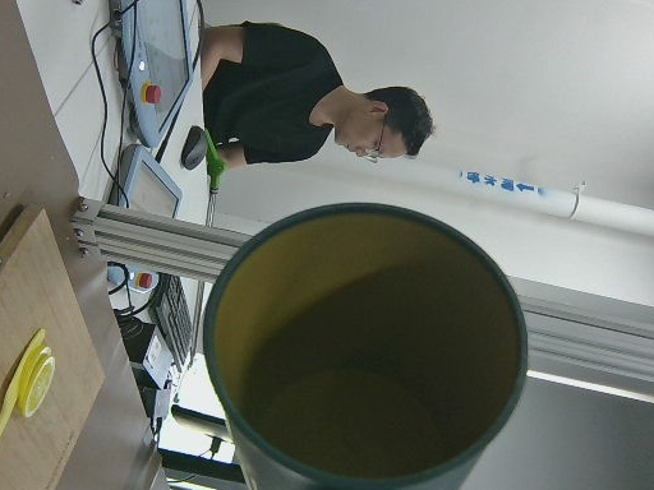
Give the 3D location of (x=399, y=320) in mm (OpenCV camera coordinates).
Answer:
(23, 25, 193)

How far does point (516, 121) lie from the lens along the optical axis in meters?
2.793

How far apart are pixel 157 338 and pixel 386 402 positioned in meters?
1.028

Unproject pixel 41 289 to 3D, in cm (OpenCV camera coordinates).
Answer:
(-25.8, 4.0, 52.7)

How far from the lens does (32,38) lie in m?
0.634

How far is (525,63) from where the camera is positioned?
8.422ft

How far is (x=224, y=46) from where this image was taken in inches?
63.55

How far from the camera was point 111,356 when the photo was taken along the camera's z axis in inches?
31.52

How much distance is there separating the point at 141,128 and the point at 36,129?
0.466m

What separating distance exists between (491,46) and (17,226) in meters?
2.401

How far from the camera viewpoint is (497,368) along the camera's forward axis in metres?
0.162

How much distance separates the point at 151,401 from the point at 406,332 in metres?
1.225

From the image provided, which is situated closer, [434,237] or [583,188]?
[434,237]

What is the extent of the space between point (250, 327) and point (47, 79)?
63.5 cm

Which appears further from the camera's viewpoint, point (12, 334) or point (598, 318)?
point (598, 318)

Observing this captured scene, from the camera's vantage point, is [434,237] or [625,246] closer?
[434,237]

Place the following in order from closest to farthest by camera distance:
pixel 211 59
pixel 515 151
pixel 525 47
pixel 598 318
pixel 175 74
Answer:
1. pixel 598 318
2. pixel 175 74
3. pixel 211 59
4. pixel 525 47
5. pixel 515 151

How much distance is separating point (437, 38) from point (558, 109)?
2.125 feet

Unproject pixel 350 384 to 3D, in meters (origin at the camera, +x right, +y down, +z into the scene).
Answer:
(0.009, 0.051, 0.218)

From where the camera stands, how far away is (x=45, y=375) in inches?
21.64

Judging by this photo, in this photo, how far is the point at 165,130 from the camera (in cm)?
104.5

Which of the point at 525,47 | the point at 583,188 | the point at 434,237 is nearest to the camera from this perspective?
the point at 434,237

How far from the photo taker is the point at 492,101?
2.733 metres
